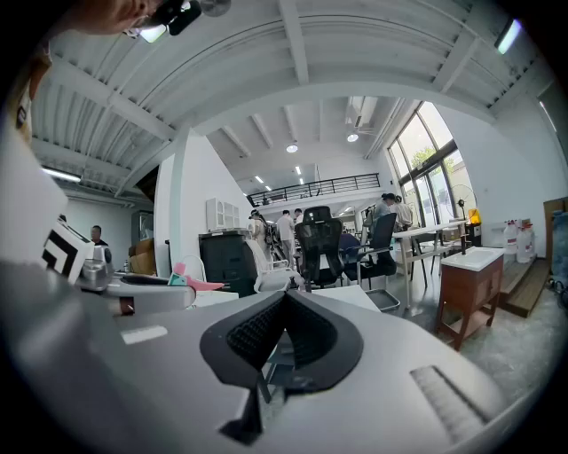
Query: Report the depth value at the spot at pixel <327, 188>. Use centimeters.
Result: 622.7 centimeters
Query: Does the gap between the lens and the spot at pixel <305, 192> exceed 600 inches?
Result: no
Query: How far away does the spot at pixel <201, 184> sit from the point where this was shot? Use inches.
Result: 99.9 inches
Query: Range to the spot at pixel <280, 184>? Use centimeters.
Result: 704.3 centimeters
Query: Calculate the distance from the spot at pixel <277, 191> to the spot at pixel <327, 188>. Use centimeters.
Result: 267.4 centimeters
